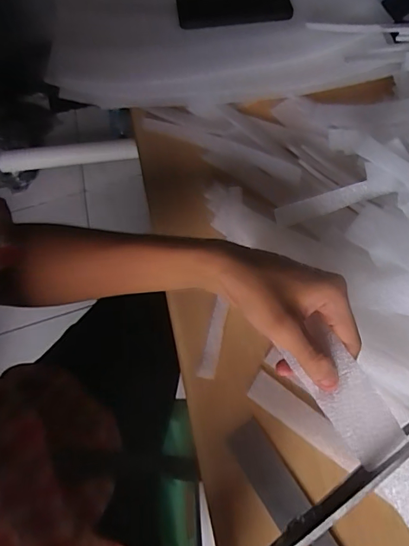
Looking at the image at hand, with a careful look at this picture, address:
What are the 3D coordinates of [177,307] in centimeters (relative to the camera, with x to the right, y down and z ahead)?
(-2.3, 2.9, 41.6)

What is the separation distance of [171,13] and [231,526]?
0.56m

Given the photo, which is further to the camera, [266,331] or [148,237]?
[148,237]

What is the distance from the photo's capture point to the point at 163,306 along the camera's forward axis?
0.63m

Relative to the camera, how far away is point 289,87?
483mm

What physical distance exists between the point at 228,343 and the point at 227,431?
71 millimetres

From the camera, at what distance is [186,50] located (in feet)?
1.64

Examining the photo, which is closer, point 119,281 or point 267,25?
point 119,281

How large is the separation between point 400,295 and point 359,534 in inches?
6.88

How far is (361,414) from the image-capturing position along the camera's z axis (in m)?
0.29

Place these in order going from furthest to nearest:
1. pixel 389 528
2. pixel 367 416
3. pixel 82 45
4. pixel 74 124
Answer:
pixel 74 124, pixel 82 45, pixel 389 528, pixel 367 416

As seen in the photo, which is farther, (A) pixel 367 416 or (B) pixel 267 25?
(B) pixel 267 25

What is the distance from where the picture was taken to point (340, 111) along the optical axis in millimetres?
448

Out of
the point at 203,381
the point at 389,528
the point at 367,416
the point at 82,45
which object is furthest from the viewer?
the point at 82,45

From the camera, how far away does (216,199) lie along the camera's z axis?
0.44 meters

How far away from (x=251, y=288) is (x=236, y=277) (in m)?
0.01

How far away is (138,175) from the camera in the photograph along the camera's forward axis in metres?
1.40

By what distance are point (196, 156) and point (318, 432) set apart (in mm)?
313

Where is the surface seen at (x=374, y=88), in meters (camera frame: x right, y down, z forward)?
(0.207, -0.225, 0.470)

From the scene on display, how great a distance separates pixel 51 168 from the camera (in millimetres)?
1410

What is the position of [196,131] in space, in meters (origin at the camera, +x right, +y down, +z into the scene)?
(-0.009, -0.171, 0.495)

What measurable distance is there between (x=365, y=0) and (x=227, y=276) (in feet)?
1.39

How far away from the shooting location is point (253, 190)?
1.512 feet
